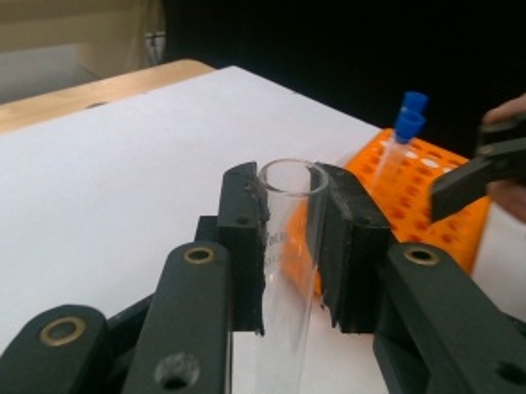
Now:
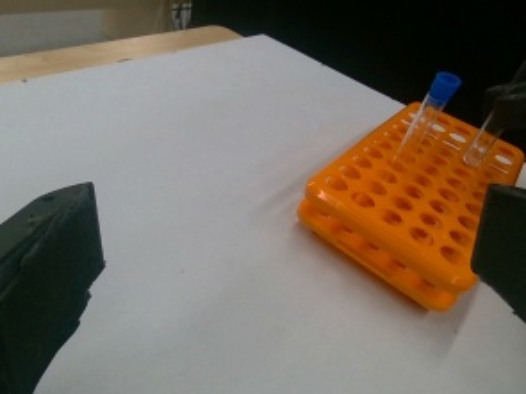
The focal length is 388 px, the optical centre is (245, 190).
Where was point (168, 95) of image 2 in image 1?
[140, 140]
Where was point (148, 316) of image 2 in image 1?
hidden
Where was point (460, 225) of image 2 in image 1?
hidden
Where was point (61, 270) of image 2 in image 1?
on the gripper
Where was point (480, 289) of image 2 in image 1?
hidden
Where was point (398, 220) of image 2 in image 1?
hidden
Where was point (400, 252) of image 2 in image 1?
hidden
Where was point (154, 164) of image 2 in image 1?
[128, 217]
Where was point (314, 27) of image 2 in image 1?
[287, 49]
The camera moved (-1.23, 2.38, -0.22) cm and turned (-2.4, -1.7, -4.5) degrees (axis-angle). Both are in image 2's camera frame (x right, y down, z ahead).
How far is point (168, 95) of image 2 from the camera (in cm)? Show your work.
Same point in image 1: (140, 140)
Lens distortion: small
Corrected for the turn = (140, 140) rotated by (2.4, 1.7, 4.5) degrees = (156, 116)
Parallax in y = 116 − 95 = 21 px
Pixels from centre = 116 − 190 = -74 px
Depth = (focal length × move down − pixels from centre × move ahead) ÷ parallax = (388 × 2.38 − (-74) × (-0.22)) ÷ 21 = (923.44 − 16.28) ÷ 21 = 907.16 ÷ 21 = 43.2 cm
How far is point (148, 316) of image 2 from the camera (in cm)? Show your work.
Same point in image 1: hidden, so can't triangulate
Estimated depth ≈ 22.9 cm
